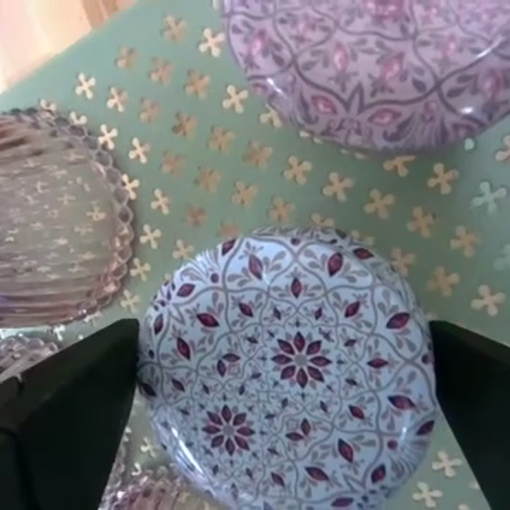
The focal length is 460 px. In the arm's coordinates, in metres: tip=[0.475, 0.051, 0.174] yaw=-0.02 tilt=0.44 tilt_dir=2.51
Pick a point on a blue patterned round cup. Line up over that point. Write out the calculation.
Blue patterned round cup: at (291, 360)
Spot straight below the gripper: (285, 340)
Error right in the image ≈ 0.008 m
Error up in the image ≈ 0.003 m
Image right, in the arm's axes = (cos(yaw), sin(yaw)) = (cos(-0.02), sin(-0.02)) = (1.000, -0.020)
Image up, in the arm's axes = (-sin(yaw), cos(yaw)) = (0.020, 1.000)
Move = error right · image right + error up · image up = 0.008 · (1.000, -0.020) + 0.003 · (0.020, 1.000) = (0.008, 0.003) m
New position = tip + move = (0.475, 0.051) + (0.008, 0.003) = (0.483, 0.054) m
Distance to move = √(0.008² + 0.003²) = 0.009 m
Lined up before the move (within 0.02 m)? 0.009 < 0.02, so yes
